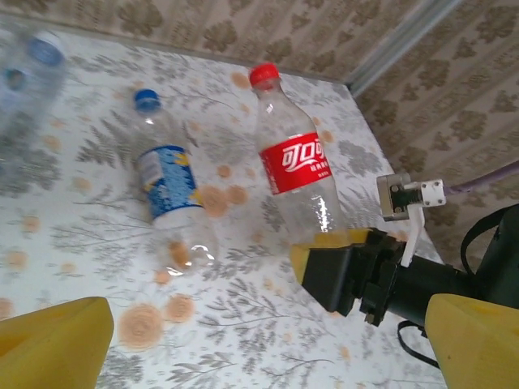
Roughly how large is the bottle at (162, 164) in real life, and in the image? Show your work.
Real span ≈ 22.8 cm
Edge pixels: (140, 90), (194, 270)
Span in pixels = √((194 − 140)² + (270 − 90)²) = 188 px
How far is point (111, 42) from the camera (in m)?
0.453
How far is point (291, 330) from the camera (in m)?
0.393
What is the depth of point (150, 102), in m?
0.389
